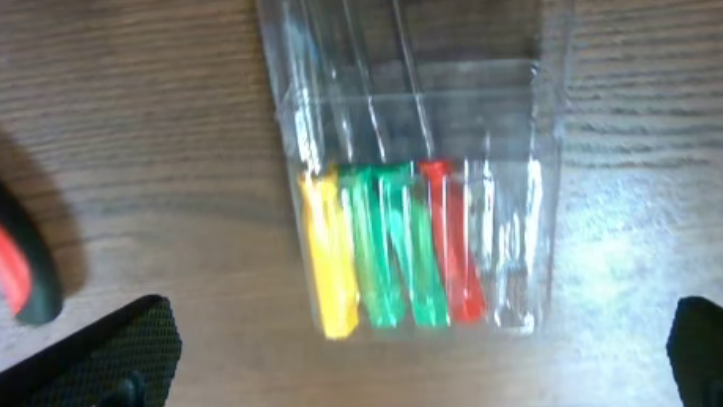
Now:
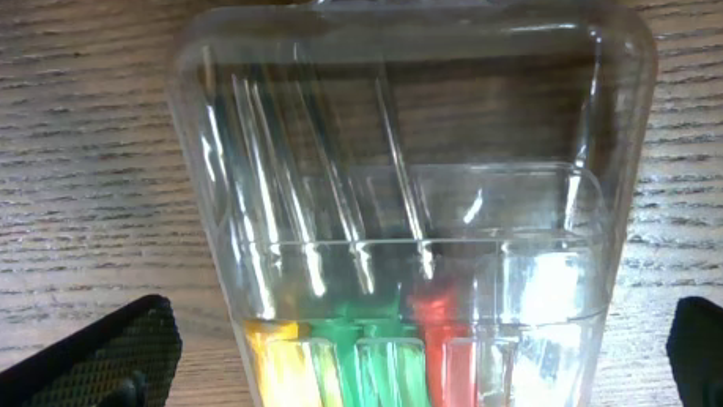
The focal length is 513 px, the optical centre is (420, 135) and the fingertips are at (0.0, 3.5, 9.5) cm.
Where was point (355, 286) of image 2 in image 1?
[377, 151]
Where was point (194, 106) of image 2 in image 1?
[272, 8]
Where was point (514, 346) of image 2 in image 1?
[495, 179]
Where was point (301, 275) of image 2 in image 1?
[339, 136]
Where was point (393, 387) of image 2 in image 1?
[406, 221]
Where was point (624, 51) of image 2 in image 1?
out of view
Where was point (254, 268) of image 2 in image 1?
[307, 127]
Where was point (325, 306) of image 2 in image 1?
[356, 168]
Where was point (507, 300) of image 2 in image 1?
[490, 145]
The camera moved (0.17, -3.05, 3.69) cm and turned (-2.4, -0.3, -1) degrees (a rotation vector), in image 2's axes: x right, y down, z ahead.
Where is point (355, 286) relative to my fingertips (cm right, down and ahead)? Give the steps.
Same point in image 1: (377, 151)
Lens distortion: small
With the camera's turn undone = (377, 151) rotated by (2.4, 0.3, 1) degrees = (380, 129)
Disparity in y = 129 - 286 = -157 px
Pixels from centre = 129 - 135 = -6 px
Depth = (focal length * move down - pixels from centre * move ahead) / disparity = (513 * (-3.05) - (-6) * 3.69) / (-157) = (-1564.65 - (-22.14)) / (-157) = -1542.51 / (-157) = 9.8 cm
Right of the camera = (x - centre x) * depth / focal length = (355 - 420) * 9.8 / 513 = -1.2 cm
Down from the camera = (y - centre y) * depth / focal length = (286 - 135) * 9.8 / 513 = 2.9 cm
From the fingertips = (right, down, depth) - fingertips = (-1.2, 2.9, 9.8) - (0.0, 3.5, 9.5) = (-1.2, -0.6, 0.3) cm
Between the fingers? maybe
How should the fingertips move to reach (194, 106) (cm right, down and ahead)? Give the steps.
Same point in image 1: (272, 8)
Lens distortion: small
With the camera's turn undone = (272, 8) rotated by (2.4, 0.3, 1) degrees = (276, -17)
Disparity in y = -17 - 106 = -123 px
Pixels from centre = -17 - 135 = -152 px
Depth = (focal length * move down - pixels from centre * move ahead) / disparity = (513 * (-3.05) - (-152) * 3.69) / (-123) = (-1564.65 - (-560.88)) / (-123) = -1003.77 / (-123) = 8.2 cm
Right of the camera = (x - centre x) * depth / focal length = (194 - 420) * 8.2 / 513 = -3.6 cm
Down from the camera = (y - centre y) * depth / focal length = (106 - 135) * 8.2 / 513 = -0.5 cm
From the fingertips = (right, down, depth) - fingertips = (-3.6, -0.5, 8.2) - (0.0, 3.5, 9.5) = (-3.6, -4.0, -1.3) cm
Between the fingers? no
